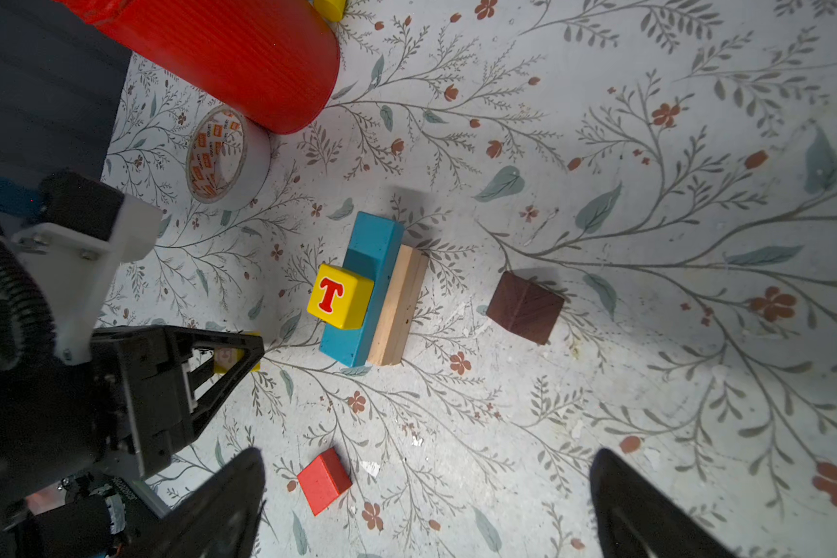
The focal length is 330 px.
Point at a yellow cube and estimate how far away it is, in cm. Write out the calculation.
Pixel: (342, 290)
Edges: (312, 289), (367, 306)
Size in the image = sqrt((367 - 312)**2 + (306 - 289)**2) = 58 px
True size ~ 3.4 cm
Depth = focal length * true size / size in the image = 330 * 3.4 / 58 = 19.3 cm
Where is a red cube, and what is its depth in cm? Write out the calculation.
Pixel: (322, 478)
Edges: (305, 495), (342, 466)
Size in the image = sqrt((342 - 305)**2 + (495 - 466)**2) = 47 px
True size ~ 3.3 cm
Depth = focal length * true size / size in the image = 330 * 3.3 / 47 = 23.2 cm
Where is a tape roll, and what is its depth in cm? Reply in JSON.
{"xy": [227, 152], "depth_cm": 34.3}
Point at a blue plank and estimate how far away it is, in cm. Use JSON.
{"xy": [371, 252], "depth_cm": 20.5}
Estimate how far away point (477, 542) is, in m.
0.205
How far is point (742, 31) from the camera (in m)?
0.174
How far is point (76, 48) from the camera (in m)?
0.462
